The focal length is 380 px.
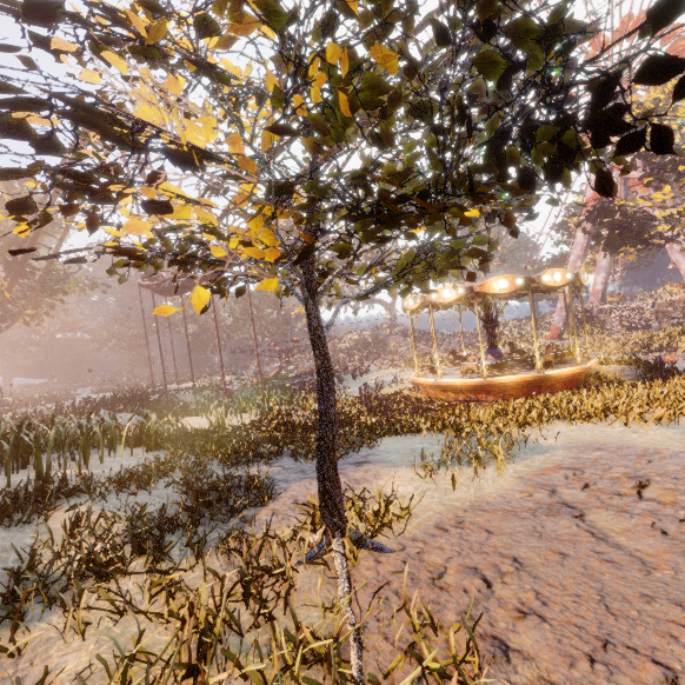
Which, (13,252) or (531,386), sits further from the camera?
(531,386)

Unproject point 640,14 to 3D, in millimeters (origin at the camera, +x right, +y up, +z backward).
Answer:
(30474, 33466, -39823)

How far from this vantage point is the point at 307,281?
12.8 ft

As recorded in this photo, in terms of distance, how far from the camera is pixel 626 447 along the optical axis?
19.9 ft

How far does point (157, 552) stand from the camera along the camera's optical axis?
385cm

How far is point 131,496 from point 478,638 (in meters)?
5.48

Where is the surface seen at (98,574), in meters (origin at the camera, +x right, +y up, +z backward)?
(-2.35, -2.24, -3.54)

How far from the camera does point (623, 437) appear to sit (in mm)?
6565

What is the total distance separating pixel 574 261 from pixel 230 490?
49331mm

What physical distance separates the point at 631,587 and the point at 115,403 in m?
28.7

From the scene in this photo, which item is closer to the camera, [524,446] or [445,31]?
[445,31]

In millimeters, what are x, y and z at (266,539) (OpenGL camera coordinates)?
(-804, -2086, -3918)

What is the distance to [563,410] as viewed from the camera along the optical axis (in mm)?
7913

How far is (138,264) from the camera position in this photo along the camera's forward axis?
2.72m

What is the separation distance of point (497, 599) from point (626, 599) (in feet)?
3.16

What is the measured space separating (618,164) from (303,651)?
13.5 ft

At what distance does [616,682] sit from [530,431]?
5.69 meters

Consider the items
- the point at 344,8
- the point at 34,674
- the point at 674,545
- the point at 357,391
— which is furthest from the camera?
the point at 357,391

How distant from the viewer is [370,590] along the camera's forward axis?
3.35m

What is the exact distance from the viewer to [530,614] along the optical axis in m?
2.89

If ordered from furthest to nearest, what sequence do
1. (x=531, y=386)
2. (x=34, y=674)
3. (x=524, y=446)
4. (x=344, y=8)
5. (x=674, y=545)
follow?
(x=531, y=386) > (x=524, y=446) > (x=674, y=545) > (x=34, y=674) > (x=344, y=8)

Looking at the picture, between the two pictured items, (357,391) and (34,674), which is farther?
(357,391)

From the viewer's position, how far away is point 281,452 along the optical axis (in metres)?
8.17
